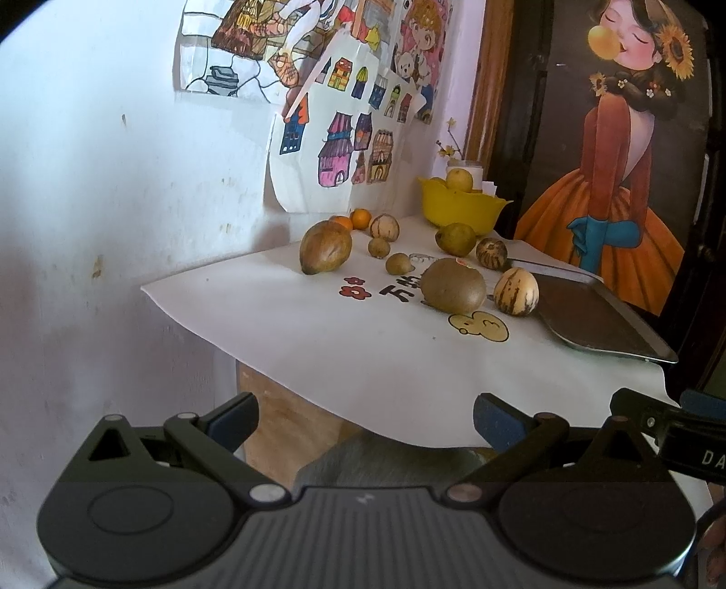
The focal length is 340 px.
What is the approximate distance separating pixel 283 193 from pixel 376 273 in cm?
14.4

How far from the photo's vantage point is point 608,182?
767 mm

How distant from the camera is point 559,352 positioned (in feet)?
0.949

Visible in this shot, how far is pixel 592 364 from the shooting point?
27.5 centimetres

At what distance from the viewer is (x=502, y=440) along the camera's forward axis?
0.109m

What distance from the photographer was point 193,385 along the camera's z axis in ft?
1.130

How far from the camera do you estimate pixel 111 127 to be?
0.568ft

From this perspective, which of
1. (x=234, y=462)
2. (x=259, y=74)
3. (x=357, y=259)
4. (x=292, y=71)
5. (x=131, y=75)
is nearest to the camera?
(x=234, y=462)

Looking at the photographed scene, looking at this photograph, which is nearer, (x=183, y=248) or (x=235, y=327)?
(x=235, y=327)

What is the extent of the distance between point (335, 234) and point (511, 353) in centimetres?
20.8

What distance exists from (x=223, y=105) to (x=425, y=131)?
54.7 cm

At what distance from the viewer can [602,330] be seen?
360 mm

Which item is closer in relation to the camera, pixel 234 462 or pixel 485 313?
pixel 234 462

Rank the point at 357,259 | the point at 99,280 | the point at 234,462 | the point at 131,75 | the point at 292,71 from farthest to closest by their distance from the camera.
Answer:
the point at 357,259 → the point at 292,71 → the point at 99,280 → the point at 131,75 → the point at 234,462

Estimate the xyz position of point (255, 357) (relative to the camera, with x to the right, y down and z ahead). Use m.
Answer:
(-0.071, 0.028, 0.209)

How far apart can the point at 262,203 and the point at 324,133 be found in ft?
0.435

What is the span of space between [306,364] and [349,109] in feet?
1.258

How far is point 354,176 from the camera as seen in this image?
0.501m

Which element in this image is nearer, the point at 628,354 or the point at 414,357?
the point at 414,357

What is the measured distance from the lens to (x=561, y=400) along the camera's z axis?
219 millimetres

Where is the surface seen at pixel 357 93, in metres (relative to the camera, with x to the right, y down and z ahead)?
(-0.012, -0.319, 0.412)

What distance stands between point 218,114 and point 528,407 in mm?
362

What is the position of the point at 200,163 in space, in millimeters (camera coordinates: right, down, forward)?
(-156, -141, 268)
